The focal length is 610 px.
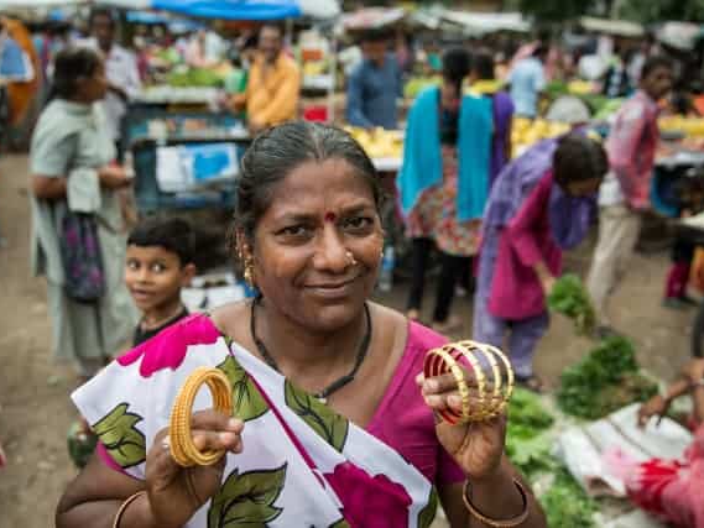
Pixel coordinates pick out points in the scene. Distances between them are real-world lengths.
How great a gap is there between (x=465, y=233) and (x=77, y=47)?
2931 mm

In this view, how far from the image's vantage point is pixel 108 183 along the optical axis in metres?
3.62

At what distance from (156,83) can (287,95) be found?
5929 mm

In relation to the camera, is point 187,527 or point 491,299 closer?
point 187,527

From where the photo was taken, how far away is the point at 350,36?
733 inches

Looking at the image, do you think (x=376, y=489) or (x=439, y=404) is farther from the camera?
(x=376, y=489)

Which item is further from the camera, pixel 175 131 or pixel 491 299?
pixel 175 131

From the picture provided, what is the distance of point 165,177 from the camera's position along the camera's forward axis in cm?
518

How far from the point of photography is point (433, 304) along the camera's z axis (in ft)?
19.3

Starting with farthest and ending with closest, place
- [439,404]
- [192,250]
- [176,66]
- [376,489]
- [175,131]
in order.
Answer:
[176,66] → [175,131] → [192,250] → [376,489] → [439,404]

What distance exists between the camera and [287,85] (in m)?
6.30

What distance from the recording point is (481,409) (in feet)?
3.83

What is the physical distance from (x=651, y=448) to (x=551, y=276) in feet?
3.55

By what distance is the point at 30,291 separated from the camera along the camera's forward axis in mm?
5826

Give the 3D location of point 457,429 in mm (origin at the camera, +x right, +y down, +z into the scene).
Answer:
(219, 345, 1273)

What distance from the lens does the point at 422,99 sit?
4.48 metres

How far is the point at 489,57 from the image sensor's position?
6724mm

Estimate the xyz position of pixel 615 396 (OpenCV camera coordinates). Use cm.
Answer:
(169, 85, 393)

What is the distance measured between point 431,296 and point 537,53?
866cm

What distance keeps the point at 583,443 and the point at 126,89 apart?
7.00m

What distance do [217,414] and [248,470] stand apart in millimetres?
305

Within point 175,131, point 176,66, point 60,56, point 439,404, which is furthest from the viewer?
point 176,66

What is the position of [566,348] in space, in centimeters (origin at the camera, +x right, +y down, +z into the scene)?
(178, 70, 510)
